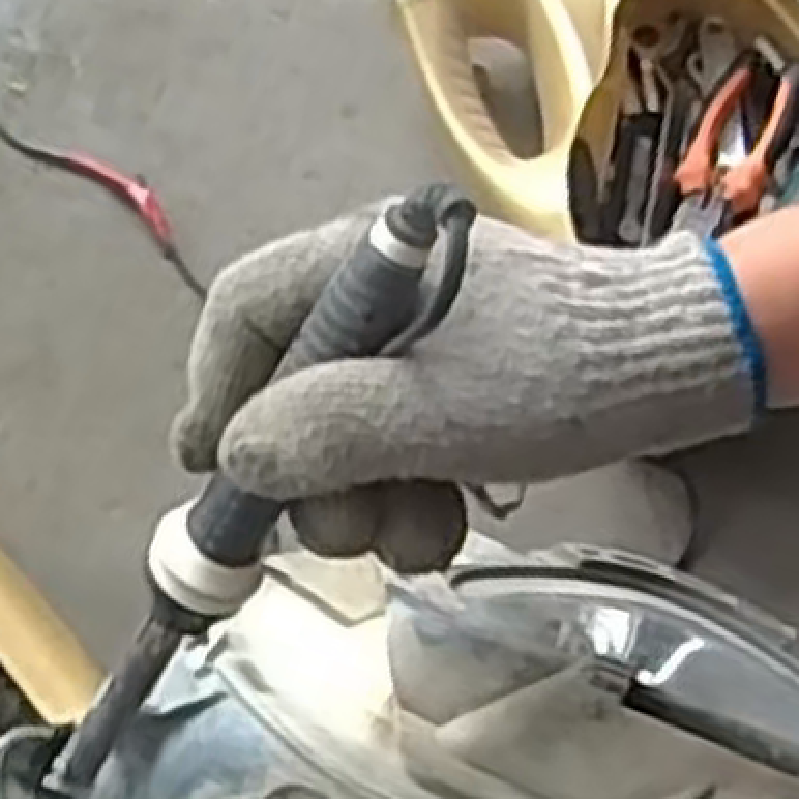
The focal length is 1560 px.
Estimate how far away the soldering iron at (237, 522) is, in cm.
40.6
